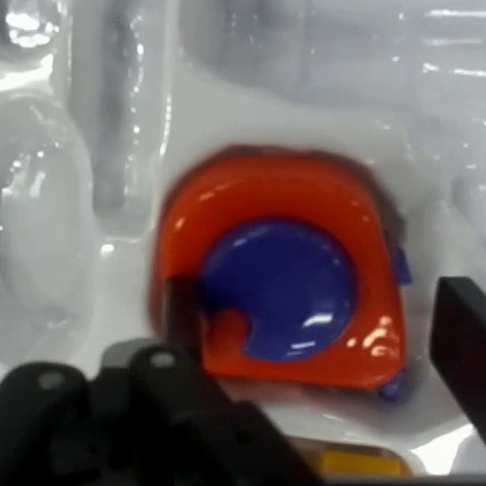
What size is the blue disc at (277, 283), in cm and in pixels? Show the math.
True span ≈ 3.4 cm
Edges: (230, 232), (332, 342)
Span in the image = √((332 - 230)² + (342 - 232)²) = 150 px
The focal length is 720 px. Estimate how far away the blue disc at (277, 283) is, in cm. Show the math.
Depth = focal length × true span / span in the image = 720 × 3.4 / 150 = 16.3 cm
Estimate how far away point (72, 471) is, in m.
0.11
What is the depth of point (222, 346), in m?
0.16
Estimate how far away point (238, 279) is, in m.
0.16
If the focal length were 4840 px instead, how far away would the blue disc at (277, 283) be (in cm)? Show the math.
Depth = focal length × true span / span in the image = 4840 × 3.4 / 150 = 109.7 cm
